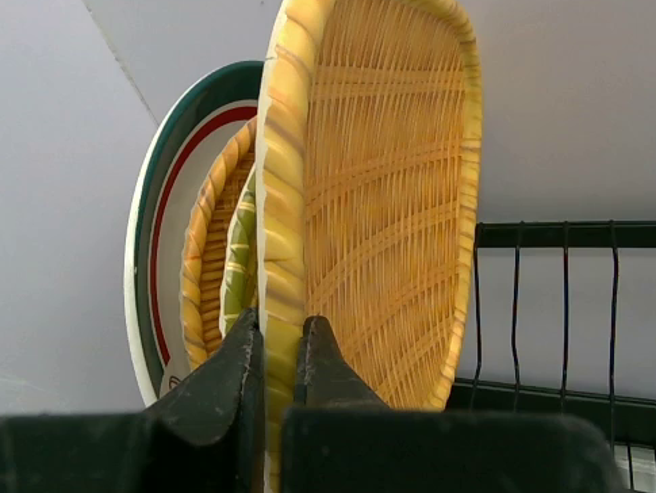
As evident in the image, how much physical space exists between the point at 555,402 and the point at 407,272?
0.797ft

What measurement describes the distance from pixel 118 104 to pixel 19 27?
6.7 centimetres

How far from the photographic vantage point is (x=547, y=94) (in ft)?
0.848

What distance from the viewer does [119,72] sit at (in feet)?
1.064

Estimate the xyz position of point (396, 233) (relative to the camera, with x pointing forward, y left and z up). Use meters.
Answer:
(0.226, -0.029, 0.005)

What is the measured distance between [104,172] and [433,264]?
0.202 metres

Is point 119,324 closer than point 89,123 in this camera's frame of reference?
No

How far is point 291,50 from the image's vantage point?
0.379 feet

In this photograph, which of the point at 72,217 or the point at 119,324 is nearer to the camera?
the point at 72,217

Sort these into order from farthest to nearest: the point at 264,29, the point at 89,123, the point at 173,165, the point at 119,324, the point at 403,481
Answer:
the point at 119,324 → the point at 89,123 → the point at 264,29 → the point at 173,165 → the point at 403,481

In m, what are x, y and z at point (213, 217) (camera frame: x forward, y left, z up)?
(0.197, 0.043, 0.011)

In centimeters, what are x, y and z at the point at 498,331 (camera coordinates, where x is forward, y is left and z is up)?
(37.9, -12.1, -6.0)

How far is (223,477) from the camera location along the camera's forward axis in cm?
5.9

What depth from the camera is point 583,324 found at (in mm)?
352

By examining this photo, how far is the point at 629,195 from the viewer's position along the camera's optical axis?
0.914 feet

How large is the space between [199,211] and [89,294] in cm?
15.4

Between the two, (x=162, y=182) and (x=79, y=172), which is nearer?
(x=162, y=182)

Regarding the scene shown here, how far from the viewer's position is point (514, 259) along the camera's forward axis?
327 mm

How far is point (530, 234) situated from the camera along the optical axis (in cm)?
30.5

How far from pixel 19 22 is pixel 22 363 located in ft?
0.586

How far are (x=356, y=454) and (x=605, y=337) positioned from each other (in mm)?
374

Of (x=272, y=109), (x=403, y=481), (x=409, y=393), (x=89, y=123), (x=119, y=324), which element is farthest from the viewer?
(x=119, y=324)

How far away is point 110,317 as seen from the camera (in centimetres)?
32.4
